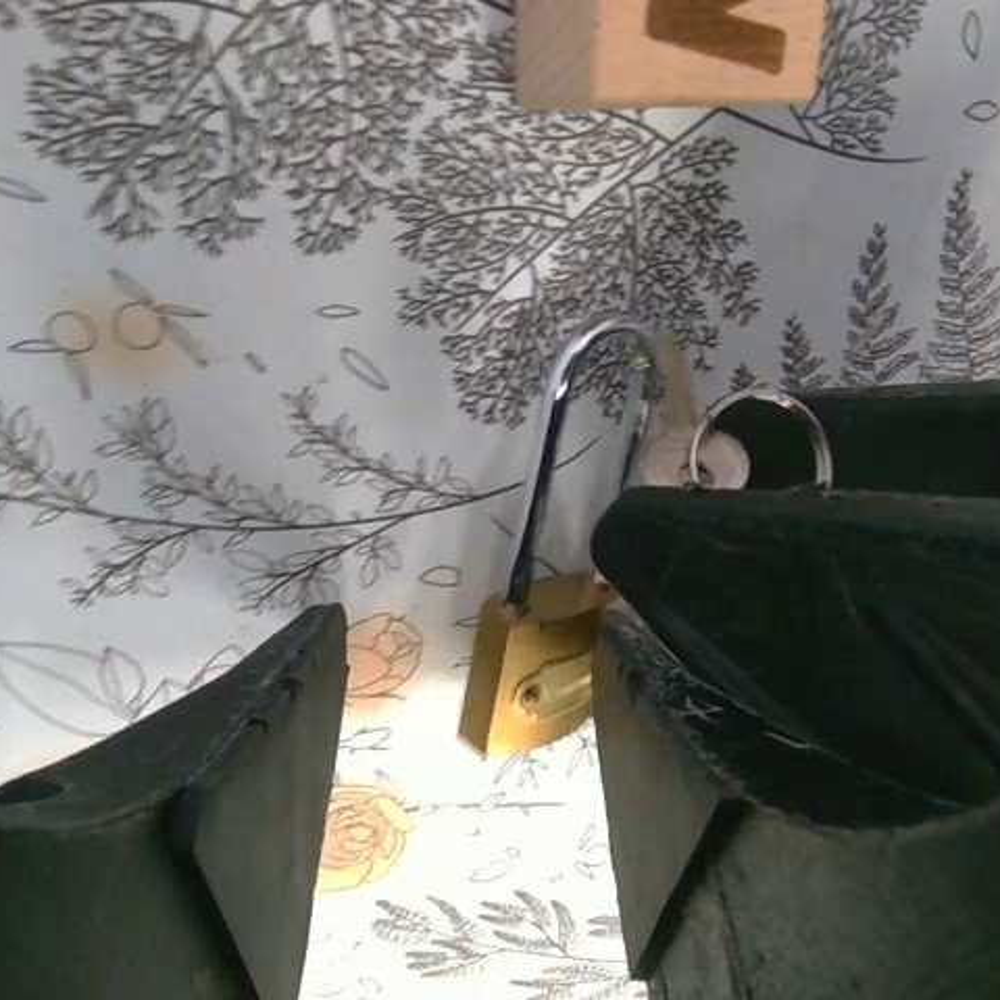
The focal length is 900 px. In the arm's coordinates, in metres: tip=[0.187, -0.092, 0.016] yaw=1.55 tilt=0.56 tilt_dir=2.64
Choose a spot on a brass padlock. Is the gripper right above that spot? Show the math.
Brass padlock: at (526, 703)
Spot straight below the gripper: (451, 599)
Gap right in the image ≈ 0.008 m
Gap up in the image ≈ -0.014 m
Image right, in the arm's axes = (cos(yaw), sin(yaw)) = (cos(1.55), sin(1.55)) = (0.021, 1.000)
Image up, in the arm's axes = (-sin(yaw), cos(yaw)) = (-1.000, 0.021)
Move = gap right · image right + gap up · image up = 0.008 · (0.021, 1.000) + (-0.014) · (-1.000, 0.021) = (0.014, 0.008) m
Target = tip + move = (0.187, -0.092) + (0.014, 0.008) = (0.201, -0.084) m
Length of the move = √(0.014² + 0.008²) = 0.016 m
Lined up (within 0.02 m)? 0.016 < 0.02, so yes
